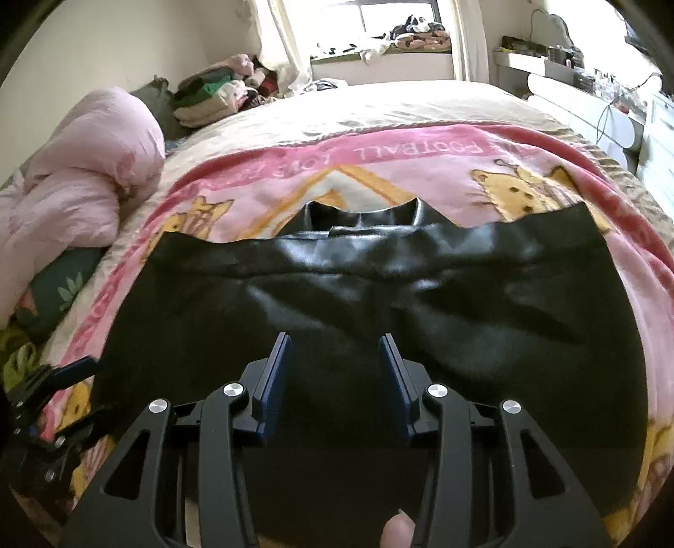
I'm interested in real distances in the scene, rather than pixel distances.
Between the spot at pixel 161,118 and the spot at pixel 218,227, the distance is 180.8 centimetres.
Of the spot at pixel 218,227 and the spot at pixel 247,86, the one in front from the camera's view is the spot at pixel 218,227.
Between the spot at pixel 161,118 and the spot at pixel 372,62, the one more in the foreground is the spot at pixel 161,118.
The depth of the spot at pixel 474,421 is 6.4 centimetres.
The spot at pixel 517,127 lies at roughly 37.7 centimetres from the camera.
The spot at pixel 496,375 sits 11.2 centimetres from the camera.
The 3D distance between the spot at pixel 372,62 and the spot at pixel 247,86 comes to 121.6 centimetres.
